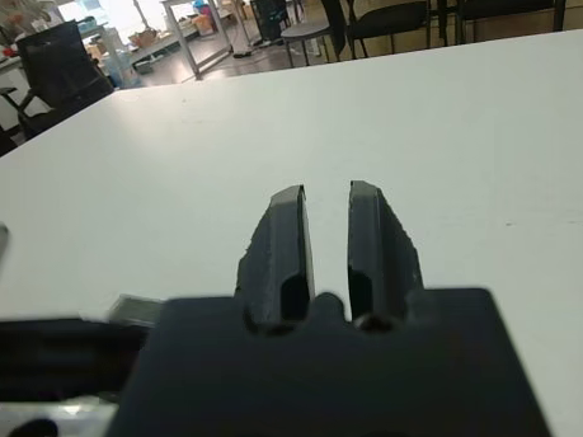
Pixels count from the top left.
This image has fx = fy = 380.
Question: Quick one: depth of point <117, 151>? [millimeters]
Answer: 637 mm.

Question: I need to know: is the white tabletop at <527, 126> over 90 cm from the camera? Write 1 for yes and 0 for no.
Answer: 0

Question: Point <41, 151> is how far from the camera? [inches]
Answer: 30.0 in.

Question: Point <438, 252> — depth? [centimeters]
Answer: 25.5 cm.

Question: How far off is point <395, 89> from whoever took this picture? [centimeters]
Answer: 51.7 cm.

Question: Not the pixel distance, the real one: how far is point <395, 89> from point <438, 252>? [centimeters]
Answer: 33.7 cm.

